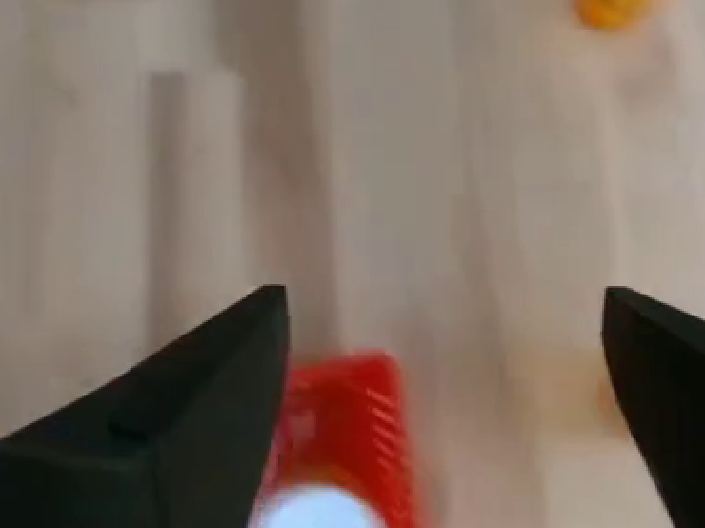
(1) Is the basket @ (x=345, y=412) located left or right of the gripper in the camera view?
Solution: Left
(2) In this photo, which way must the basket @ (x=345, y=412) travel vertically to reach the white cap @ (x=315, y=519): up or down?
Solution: Down
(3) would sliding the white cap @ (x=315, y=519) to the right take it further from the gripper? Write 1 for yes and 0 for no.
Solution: 0
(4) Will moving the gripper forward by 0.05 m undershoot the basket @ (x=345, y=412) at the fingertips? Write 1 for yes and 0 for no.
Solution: 1
